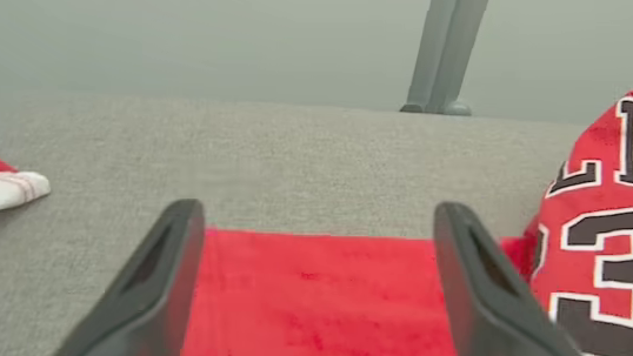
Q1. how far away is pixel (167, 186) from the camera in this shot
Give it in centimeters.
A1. Roughly 31.1 centimeters from the viewpoint.

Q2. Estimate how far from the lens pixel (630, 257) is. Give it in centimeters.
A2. Roughly 22.9 centimeters.

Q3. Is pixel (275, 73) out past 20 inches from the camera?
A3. yes

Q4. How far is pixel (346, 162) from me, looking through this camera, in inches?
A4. Pixel (346, 162) sits about 14.2 inches away.

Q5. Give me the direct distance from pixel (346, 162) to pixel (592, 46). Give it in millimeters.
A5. My estimate is 553 millimeters.

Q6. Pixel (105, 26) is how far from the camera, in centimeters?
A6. Estimated at 66.2 centimeters.

